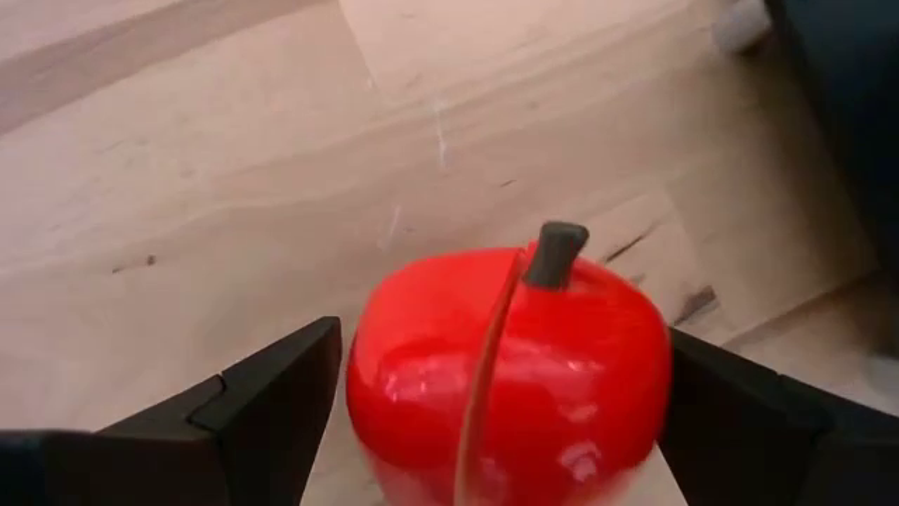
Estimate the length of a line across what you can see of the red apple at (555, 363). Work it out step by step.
Physical span ~ 5.8 cm
Edges: (353, 424), (668, 330)
Span in pixels = sqrt((668 - 353)**2 + (424 - 330)**2) = 329 px
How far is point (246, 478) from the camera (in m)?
0.066
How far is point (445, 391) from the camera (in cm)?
7.1
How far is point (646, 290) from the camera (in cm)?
11.9
